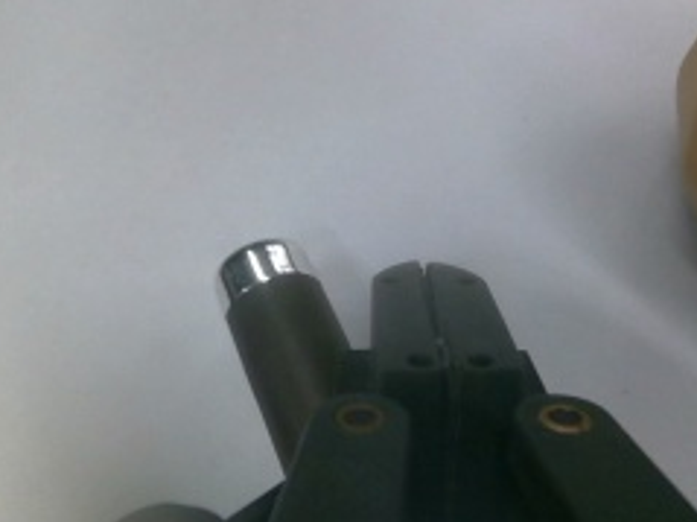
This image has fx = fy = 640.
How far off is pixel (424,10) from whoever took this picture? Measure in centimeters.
About 16.1 cm.

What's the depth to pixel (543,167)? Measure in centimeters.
About 13.2 cm.

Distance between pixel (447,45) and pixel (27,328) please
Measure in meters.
About 0.118 m.

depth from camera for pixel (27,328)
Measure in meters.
About 0.144 m.

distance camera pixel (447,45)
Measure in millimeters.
About 154 mm.

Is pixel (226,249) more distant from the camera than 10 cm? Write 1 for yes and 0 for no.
1

